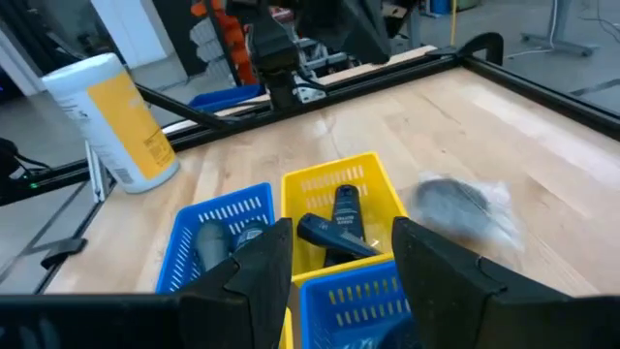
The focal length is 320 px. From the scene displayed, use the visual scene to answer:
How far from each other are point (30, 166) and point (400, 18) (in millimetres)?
802

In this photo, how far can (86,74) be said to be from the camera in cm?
43.9

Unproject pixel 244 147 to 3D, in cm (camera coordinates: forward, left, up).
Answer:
(58.1, 12.4, 5.3)

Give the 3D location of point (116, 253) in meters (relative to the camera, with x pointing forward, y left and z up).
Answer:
(0.423, 0.265, -0.104)

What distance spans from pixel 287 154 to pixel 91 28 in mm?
5220

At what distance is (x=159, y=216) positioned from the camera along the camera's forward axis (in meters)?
0.471

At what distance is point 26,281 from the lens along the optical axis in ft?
5.950

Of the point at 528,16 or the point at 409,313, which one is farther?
the point at 528,16

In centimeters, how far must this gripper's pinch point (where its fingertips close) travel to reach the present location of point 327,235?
18.9

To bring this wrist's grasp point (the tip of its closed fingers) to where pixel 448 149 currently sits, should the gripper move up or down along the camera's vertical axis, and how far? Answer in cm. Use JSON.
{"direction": "up", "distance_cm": 5.5}

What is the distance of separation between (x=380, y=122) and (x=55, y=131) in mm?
4316

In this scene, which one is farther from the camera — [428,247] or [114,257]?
[114,257]

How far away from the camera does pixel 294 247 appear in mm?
298

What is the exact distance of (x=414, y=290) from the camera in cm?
8.8

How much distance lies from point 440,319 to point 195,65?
422.6cm

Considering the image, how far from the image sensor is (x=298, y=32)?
0.254 metres

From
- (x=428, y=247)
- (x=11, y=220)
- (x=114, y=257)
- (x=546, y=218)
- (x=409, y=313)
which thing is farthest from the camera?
(x=11, y=220)

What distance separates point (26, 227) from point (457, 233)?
10.205ft

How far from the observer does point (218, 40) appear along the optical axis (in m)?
2.416

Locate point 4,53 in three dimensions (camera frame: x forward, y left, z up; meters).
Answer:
(4.303, 4.233, 1.692)

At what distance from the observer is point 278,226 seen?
96 millimetres

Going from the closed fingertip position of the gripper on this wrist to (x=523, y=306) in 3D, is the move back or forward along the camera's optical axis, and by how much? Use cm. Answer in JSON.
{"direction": "back", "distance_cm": 6.0}

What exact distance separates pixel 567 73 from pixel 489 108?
231.0 centimetres

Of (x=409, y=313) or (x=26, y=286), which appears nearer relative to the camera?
(x=409, y=313)

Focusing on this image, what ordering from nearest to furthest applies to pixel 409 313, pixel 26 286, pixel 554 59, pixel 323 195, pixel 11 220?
pixel 409 313 < pixel 323 195 < pixel 26 286 < pixel 554 59 < pixel 11 220

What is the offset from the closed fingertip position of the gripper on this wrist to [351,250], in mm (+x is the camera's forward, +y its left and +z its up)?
(166, -24, -46)

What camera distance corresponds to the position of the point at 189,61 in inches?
148.94
